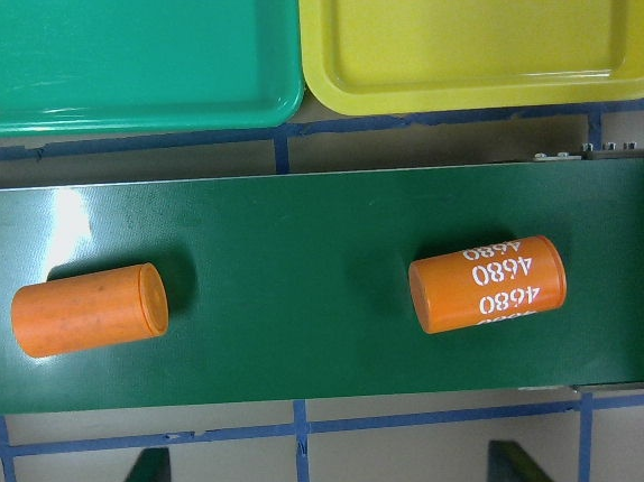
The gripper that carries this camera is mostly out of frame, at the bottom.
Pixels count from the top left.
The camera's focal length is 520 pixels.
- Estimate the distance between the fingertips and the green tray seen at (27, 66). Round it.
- approx 36 centimetres
